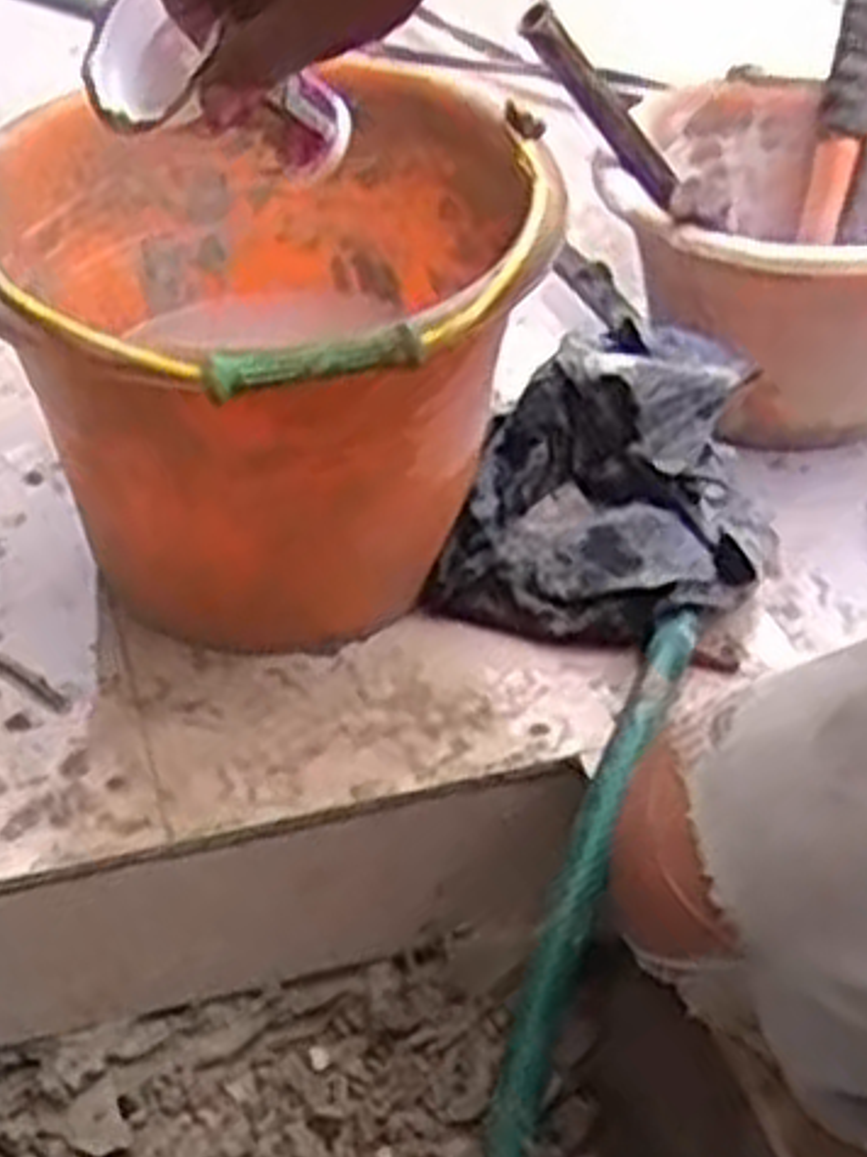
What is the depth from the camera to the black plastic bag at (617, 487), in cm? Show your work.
Opposite edges: (443, 548), (771, 548)
Real span across the line of sight ~ 15.9 cm
Span in pixels = 771 - 443 = 328 px
Focal length ~ 1640 px
Depth = focal length * real span / span in pixels = 1640 * 15.9 / 328 = 79.5 cm
